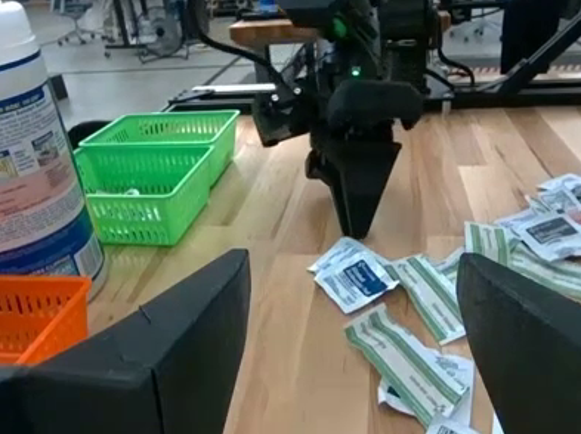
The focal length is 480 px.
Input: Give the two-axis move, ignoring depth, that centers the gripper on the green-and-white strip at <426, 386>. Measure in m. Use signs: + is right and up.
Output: [+0.051, -0.143]
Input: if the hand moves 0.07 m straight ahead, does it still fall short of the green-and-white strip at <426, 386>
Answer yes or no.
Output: Yes
